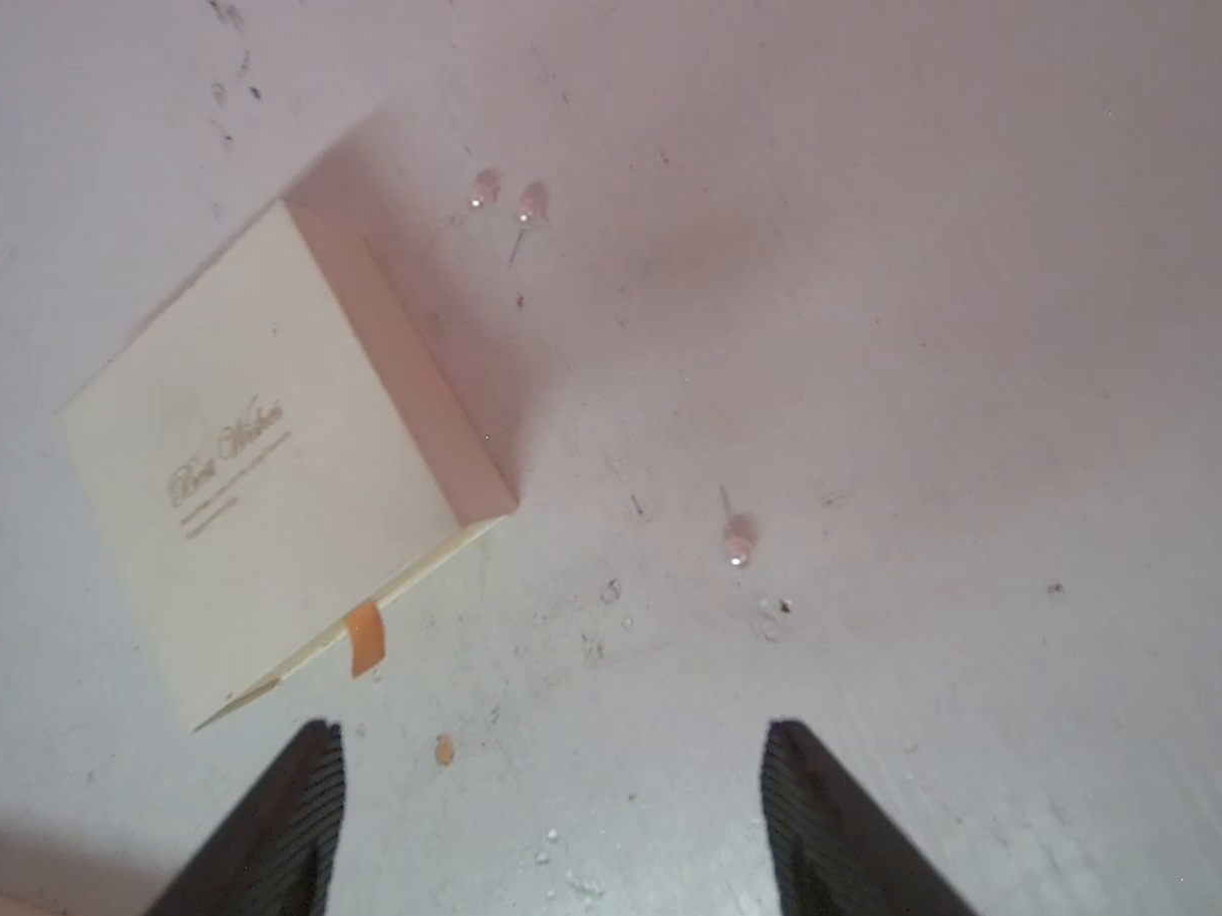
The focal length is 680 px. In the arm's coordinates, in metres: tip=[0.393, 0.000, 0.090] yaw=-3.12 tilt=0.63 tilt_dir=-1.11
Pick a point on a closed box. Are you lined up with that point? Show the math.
Closed box: at (275, 452)
Where the gripper would land if it went straight down: (649, 622)
Offset right in the image ≈ -0.088 m
Offset up in the image ≈ 0.039 m
Image right, in the arm's axes = (cos(yaw), sin(yaw)) = (cos(-3.12), sin(-3.12)) = (-1.000, -0.022)
Image up, in the arm's axes = (-sin(yaw), cos(yaw)) = (0.022, -1.000)
Move = offset right × image right + offset up × image up = -0.088 × (-1.000, -0.022) + 0.039 × (0.022, -1.000) = (0.089, -0.037) m
Target = tip + move = (0.393, 0.000) + (0.089, -0.037) = (0.482, -0.037) m
Distance to move = √(0.089² + (-0.037)²) = 0.096 m
Lined up (within 0.02 m)? 0.096 ≥ 0.02, so no
